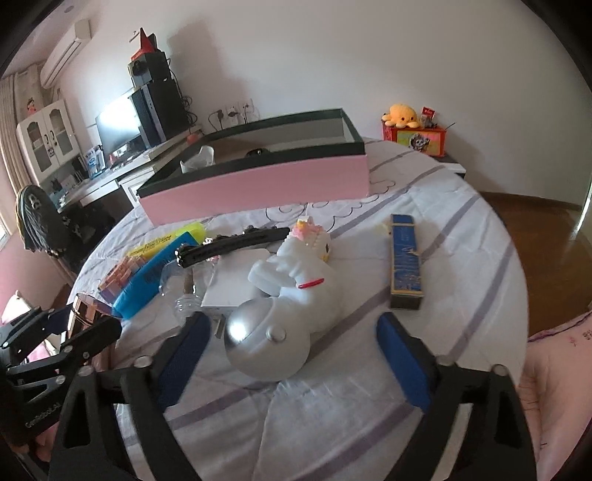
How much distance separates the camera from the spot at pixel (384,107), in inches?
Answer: 39.6 inches
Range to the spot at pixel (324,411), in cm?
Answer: 8.8 centimeters
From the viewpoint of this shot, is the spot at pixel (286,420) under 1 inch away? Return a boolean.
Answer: false
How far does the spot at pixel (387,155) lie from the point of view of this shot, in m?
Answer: 0.279 meters
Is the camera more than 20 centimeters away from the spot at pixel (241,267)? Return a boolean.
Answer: false
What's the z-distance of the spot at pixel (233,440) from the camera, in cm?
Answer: 8.1 centimeters
